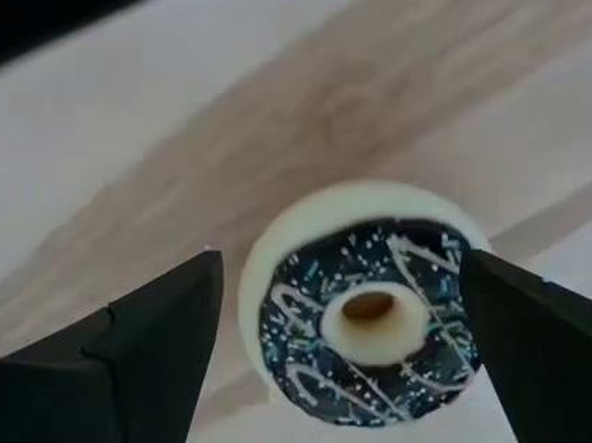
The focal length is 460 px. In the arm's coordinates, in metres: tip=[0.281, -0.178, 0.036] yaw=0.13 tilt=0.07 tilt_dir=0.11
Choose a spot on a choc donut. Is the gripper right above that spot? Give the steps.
Choc donut: at (368, 305)
Where the gripper would land: (337, 243)
Offset right in the picture ≈ 0.011 m
Offset up in the picture ≈ -0.026 m
Picture right, in the arm's axes = (cos(yaw), sin(yaw)) = (cos(0.13), sin(0.13)) = (0.992, 0.130)
Picture up, in the arm's axes = (-sin(yaw), cos(yaw)) = (-0.130, 0.992)
Move = offset right · picture right + offset up · picture up = 0.011 · (0.992, 0.130) + (-0.026) · (-0.130, 0.992) = (0.014, -0.024) m
New position = tip + move = (0.281, -0.178) + (0.014, -0.024) = (0.295, -0.202) m
Distance to move = √(0.014² + (-0.024)²) = 0.028 m
Lined up (within 0.02 m)? 0.028 ≥ 0.02, so no
